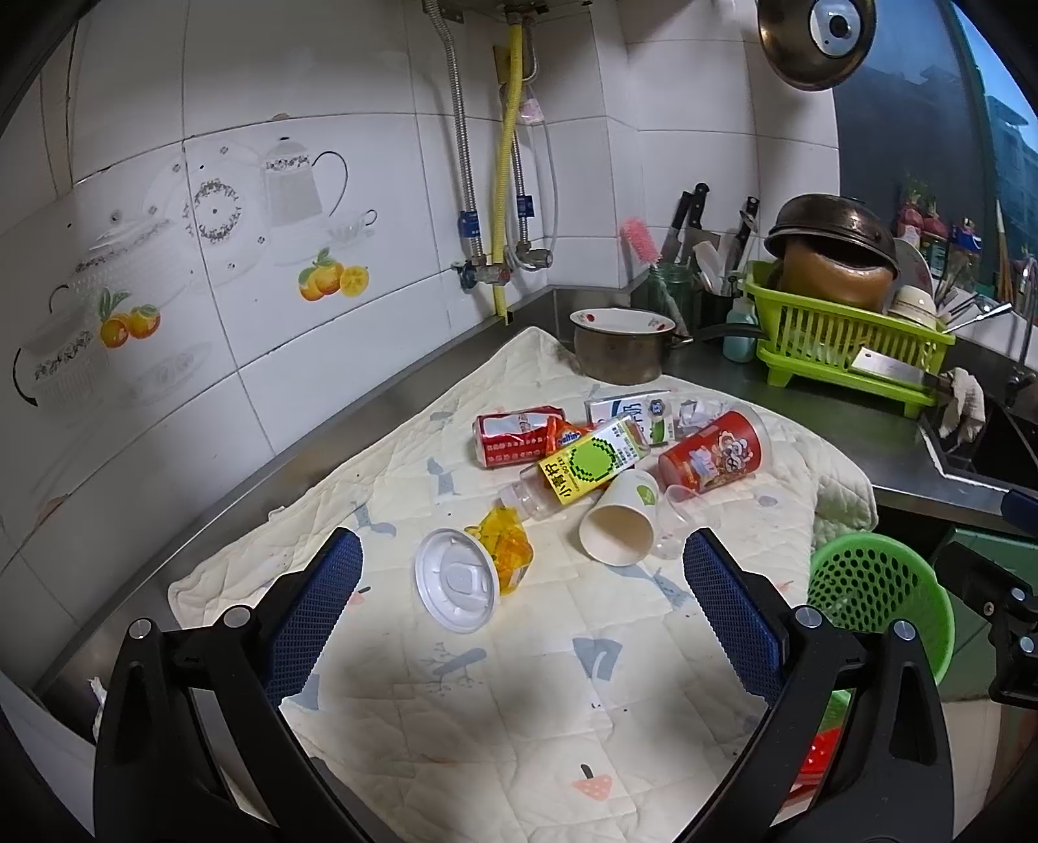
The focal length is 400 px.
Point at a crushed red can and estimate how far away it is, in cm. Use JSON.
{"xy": [514, 434], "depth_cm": 47.2}
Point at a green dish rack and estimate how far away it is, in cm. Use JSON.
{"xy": [844, 351], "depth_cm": 50.0}
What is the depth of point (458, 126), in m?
0.444
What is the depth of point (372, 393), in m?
0.484
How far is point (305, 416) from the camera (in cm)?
41.0
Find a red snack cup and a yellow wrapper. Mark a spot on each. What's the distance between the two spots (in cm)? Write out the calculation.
Red snack cup: at (713, 450), depth ≈ 38.9 cm
Yellow wrapper: at (503, 548), depth ≈ 34.6 cm
Gap in the image plane ≈ 23.4 cm
Depth gap = 38.9 − 34.6 = 4.3 cm
Straight-line distance = √(gap in the image plane² + depth gap²) = √(23.4² + 4.3²) = 23.8 cm
